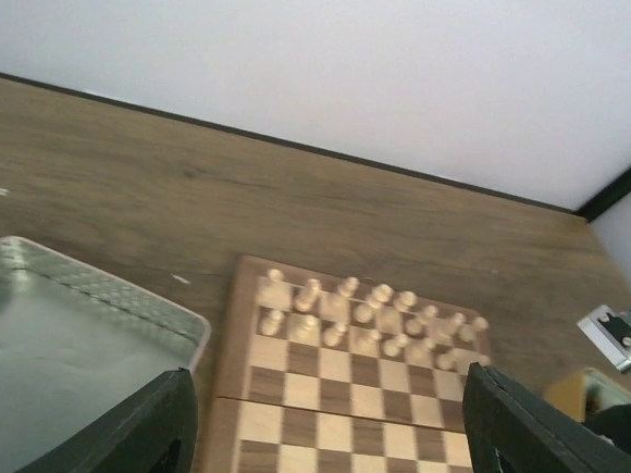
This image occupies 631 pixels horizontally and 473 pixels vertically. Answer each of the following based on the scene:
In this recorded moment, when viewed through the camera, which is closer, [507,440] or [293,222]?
[507,440]

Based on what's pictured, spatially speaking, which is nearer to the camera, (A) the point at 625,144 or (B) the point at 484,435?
(B) the point at 484,435

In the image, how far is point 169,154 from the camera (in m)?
0.508

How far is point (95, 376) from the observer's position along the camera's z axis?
0.332m

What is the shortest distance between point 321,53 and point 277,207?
201 millimetres

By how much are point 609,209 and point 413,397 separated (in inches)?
26.57

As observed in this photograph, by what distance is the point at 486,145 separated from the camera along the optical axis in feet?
2.248

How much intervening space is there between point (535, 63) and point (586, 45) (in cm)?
6.8

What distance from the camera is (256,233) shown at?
0.484 metres

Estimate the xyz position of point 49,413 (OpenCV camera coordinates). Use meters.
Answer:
(-0.191, 0.127, 0.307)

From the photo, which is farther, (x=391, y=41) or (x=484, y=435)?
(x=391, y=41)

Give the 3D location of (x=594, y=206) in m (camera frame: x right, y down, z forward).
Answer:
(0.556, -0.061, 0.826)

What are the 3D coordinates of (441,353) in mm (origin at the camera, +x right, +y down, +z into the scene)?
(131, 123, 440)

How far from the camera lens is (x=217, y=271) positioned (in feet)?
1.423

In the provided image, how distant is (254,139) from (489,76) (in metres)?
0.337

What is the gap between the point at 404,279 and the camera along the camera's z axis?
523 mm

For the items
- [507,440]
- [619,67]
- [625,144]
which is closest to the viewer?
[507,440]

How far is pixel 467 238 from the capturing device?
2.040ft

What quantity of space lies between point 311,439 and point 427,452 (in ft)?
0.353

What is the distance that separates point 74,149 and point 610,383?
64.7 centimetres

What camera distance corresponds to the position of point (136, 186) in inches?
18.23

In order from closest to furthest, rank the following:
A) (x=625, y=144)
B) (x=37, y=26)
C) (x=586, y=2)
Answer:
1. (x=37, y=26)
2. (x=586, y=2)
3. (x=625, y=144)

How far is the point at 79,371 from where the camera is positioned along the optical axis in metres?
0.331
